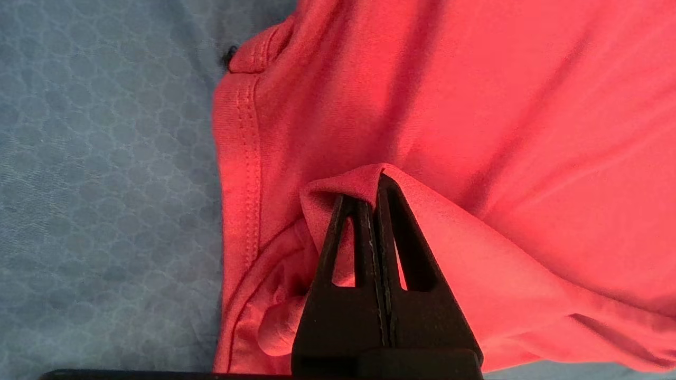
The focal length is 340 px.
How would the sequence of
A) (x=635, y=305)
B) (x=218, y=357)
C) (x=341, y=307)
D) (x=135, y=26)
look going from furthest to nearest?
(x=635, y=305)
(x=218, y=357)
(x=135, y=26)
(x=341, y=307)

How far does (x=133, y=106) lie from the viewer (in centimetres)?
11.5

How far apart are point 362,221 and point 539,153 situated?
0.384 feet

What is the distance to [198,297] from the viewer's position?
143mm

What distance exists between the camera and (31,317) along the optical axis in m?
0.129

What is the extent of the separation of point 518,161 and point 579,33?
0.202ft

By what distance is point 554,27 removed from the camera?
148 mm

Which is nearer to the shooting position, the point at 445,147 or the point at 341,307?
the point at 341,307

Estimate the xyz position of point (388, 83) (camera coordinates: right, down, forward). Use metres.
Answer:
(0.019, -0.041, 0.127)

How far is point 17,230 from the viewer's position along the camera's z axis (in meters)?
0.118

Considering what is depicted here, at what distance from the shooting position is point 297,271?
0.130m

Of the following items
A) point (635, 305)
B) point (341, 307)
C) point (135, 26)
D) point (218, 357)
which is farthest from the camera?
point (635, 305)

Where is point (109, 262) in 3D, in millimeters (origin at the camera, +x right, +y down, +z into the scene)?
(-85, 25, 127)

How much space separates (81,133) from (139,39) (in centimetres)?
3.6

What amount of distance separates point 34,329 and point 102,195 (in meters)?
0.061

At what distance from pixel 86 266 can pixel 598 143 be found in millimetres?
244

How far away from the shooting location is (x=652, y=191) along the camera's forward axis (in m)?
0.211

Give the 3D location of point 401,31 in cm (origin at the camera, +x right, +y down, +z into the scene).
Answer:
(2.3, -5.8, 12.3)

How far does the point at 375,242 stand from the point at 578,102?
140 mm

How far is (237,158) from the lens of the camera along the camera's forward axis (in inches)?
5.07

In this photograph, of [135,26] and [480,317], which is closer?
[135,26]

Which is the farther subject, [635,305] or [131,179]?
[635,305]

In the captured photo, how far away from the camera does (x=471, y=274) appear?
0.495 feet
